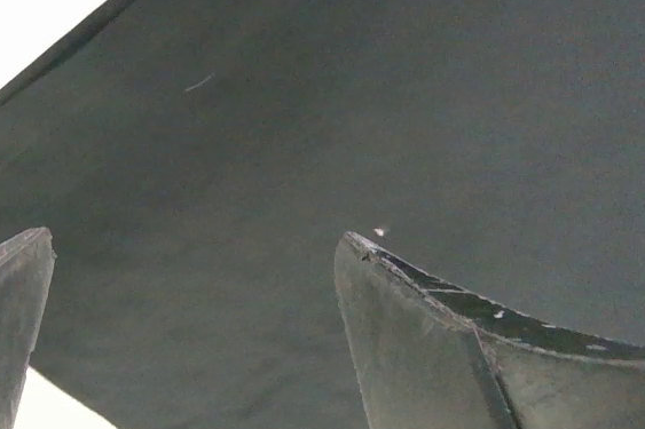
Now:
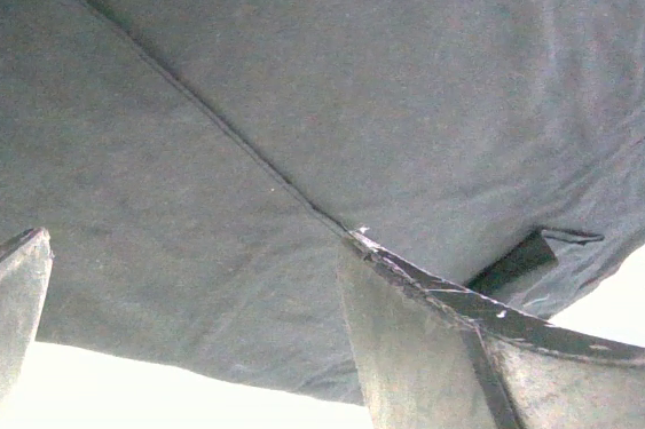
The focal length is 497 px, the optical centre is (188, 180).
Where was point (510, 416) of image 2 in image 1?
on the gripper
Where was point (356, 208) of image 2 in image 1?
hidden
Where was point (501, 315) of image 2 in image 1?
on the gripper
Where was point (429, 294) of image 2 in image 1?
on the gripper
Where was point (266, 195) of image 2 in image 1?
hidden
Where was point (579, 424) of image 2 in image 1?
on the gripper
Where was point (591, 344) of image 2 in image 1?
on the gripper
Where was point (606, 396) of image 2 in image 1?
on the gripper
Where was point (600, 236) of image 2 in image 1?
out of view
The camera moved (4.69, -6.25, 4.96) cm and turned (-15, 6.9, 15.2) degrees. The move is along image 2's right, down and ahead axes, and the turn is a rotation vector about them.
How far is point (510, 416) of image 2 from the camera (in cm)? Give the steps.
Match in image 1: it moves with the camera, so can't triangulate
Depth by eye ≈ 6.6 cm
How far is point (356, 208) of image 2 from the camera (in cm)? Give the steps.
Match in image 1: hidden, so can't triangulate
Depth by eye ≈ 27.2 cm
